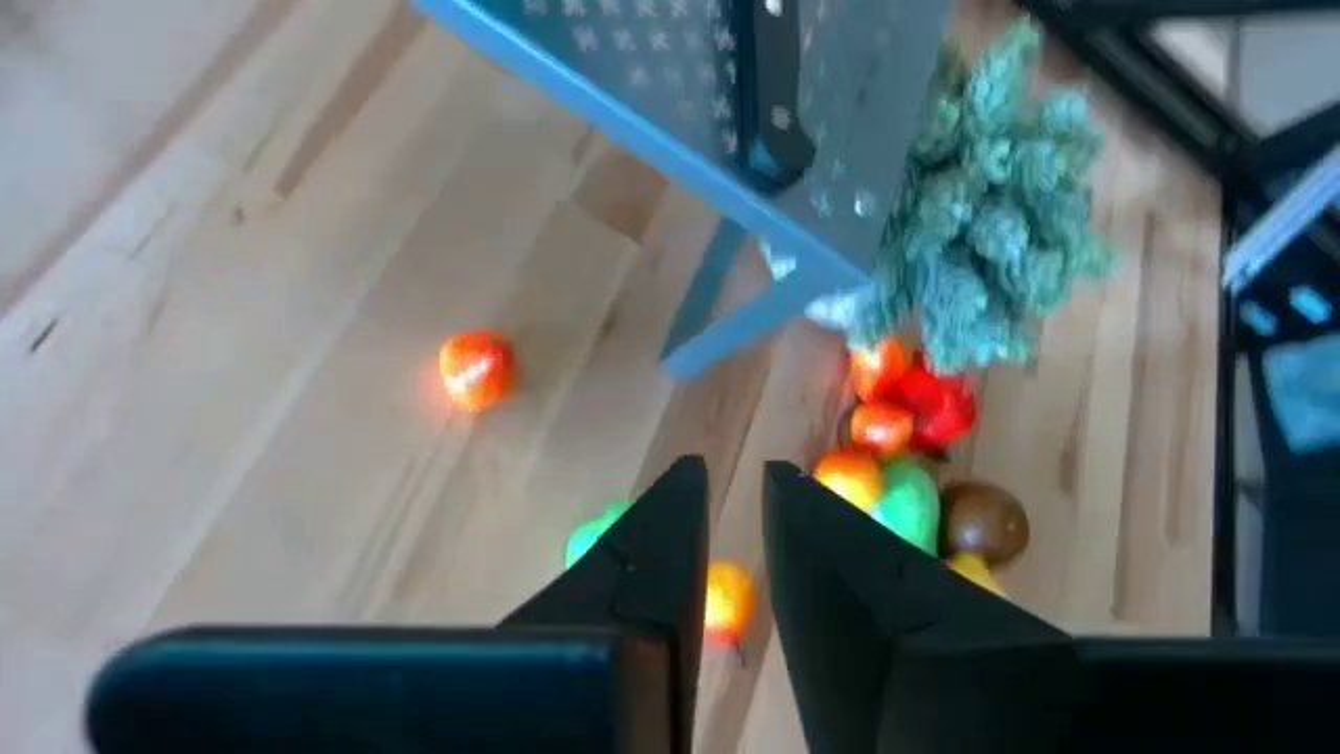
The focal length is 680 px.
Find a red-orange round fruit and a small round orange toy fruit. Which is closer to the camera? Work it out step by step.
Red-orange round fruit: pixel (872, 367), depth ≈ 35.0 cm
Small round orange toy fruit: pixel (476, 363), depth ≈ 26.7 cm
Comparison: 26.7 < 35.0
Answer: small round orange toy fruit
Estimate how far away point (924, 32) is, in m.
0.242
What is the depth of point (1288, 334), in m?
0.692
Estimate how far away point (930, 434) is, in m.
0.355
